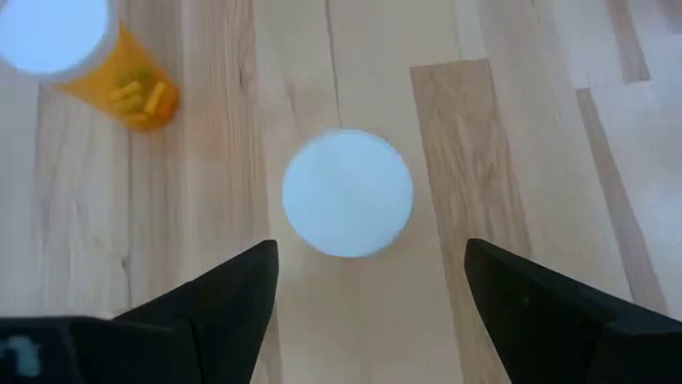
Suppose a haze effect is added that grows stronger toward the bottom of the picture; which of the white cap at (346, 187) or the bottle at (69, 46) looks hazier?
the white cap
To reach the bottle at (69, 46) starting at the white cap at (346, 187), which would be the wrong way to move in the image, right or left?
right
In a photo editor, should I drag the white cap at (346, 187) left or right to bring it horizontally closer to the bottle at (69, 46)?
left
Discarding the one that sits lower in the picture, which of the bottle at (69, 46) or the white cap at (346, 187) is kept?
the bottle
